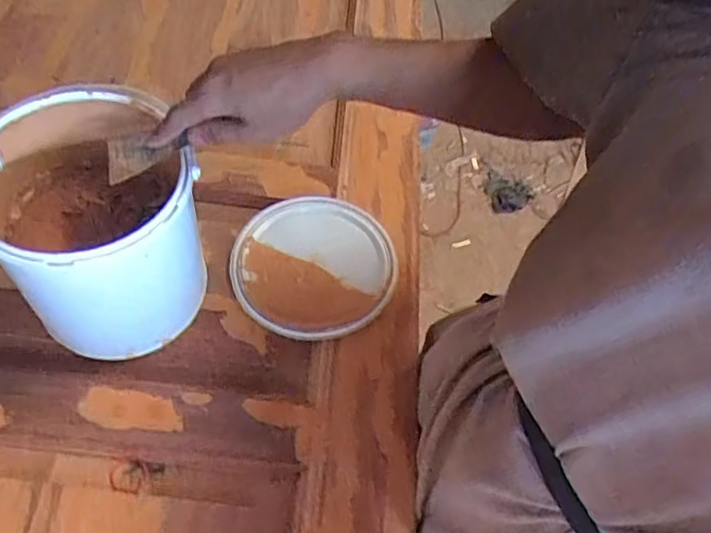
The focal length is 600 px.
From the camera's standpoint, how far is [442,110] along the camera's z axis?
18.60 inches

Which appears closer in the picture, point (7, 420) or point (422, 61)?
point (422, 61)

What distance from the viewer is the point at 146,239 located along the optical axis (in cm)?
45.1

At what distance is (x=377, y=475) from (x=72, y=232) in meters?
0.363

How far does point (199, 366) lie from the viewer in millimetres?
590

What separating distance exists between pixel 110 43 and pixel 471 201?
1320mm

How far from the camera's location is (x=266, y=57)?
440mm

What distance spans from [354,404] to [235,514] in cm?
14.7

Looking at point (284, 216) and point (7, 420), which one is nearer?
point (7, 420)

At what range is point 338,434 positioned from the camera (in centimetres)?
57.1

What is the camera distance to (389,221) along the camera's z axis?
713 millimetres

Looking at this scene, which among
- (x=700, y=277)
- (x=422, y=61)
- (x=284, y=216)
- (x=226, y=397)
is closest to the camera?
(x=700, y=277)

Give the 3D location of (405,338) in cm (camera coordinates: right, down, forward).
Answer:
(5.0, 7.4, 62.5)

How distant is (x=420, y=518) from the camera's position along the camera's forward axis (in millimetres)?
544

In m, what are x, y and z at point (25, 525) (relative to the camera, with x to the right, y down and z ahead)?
(-0.284, 0.223, 0.500)

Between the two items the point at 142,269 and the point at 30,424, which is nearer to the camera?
the point at 142,269

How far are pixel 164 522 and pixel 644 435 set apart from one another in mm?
396

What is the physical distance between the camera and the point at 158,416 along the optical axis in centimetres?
55.7

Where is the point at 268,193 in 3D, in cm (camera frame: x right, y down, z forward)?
(-10.9, -9.1, 74.6)

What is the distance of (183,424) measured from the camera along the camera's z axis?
55.8 cm

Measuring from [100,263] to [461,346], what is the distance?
1.003 feet

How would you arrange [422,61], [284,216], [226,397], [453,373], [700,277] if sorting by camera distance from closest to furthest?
[700,277] < [422,61] < [453,373] < [226,397] < [284,216]

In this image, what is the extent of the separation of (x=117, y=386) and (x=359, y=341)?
24.1 cm
